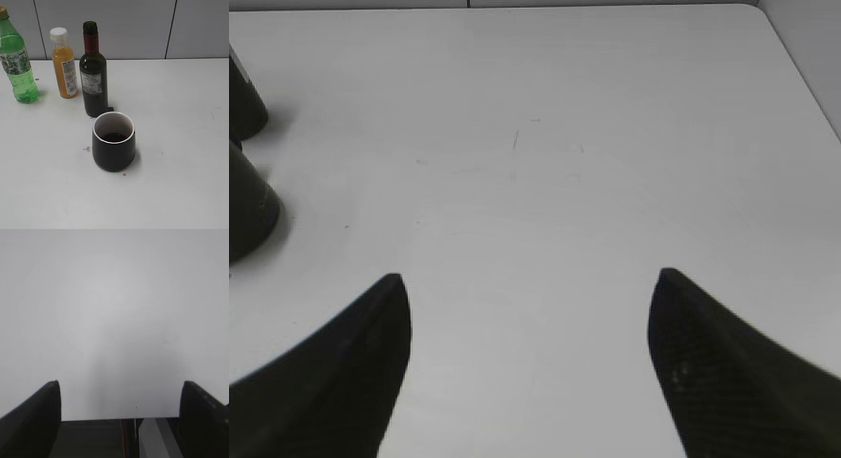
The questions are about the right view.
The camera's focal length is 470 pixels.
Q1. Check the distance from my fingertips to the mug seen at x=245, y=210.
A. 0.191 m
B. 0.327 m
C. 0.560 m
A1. B

